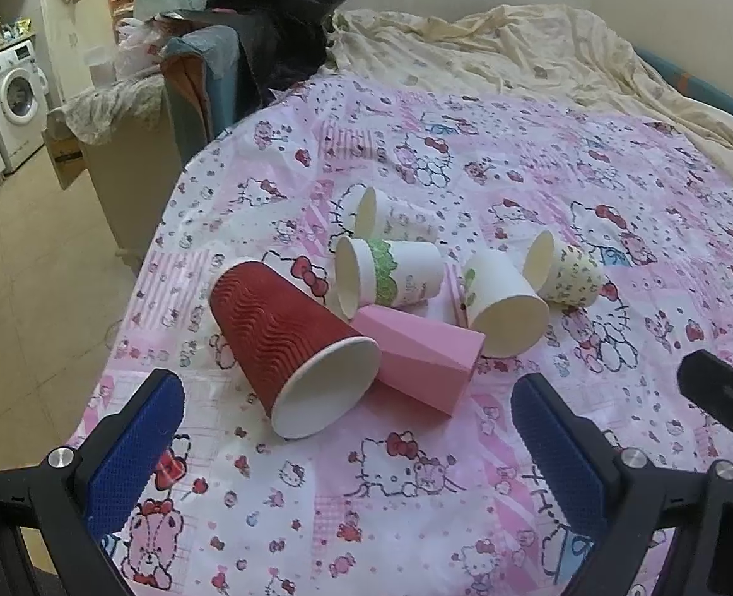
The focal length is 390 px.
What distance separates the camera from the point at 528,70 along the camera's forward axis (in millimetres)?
1094

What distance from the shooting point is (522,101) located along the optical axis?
2.786 feet

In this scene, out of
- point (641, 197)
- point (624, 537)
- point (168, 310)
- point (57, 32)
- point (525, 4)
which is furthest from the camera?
point (57, 32)

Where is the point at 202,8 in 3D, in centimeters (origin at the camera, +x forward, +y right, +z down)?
(84.5, -48.3, -85.4)

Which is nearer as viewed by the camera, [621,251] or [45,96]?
[621,251]

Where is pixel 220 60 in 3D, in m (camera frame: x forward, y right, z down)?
(0.464, -0.213, -0.346)

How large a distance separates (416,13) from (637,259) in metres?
1.438

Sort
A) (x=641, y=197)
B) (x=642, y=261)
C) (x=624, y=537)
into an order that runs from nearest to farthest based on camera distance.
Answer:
(x=624, y=537), (x=642, y=261), (x=641, y=197)

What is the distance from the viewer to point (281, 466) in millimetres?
243

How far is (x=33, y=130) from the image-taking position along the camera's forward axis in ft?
5.729

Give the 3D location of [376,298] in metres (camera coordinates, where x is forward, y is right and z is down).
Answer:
(0.319, 0.008, 0.001)

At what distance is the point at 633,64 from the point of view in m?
1.026

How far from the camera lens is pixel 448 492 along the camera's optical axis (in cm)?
24.2

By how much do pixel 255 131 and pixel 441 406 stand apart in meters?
0.437

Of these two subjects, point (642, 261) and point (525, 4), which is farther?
point (525, 4)

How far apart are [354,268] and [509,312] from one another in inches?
5.22

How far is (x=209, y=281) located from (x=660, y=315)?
0.506 m

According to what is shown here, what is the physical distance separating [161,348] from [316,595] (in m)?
0.246

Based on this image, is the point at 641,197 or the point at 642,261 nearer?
the point at 642,261

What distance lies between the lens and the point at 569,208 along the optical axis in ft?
1.675

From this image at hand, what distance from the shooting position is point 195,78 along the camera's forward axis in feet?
1.425

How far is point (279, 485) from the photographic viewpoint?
0.232 meters

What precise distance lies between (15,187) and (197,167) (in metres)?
2.140
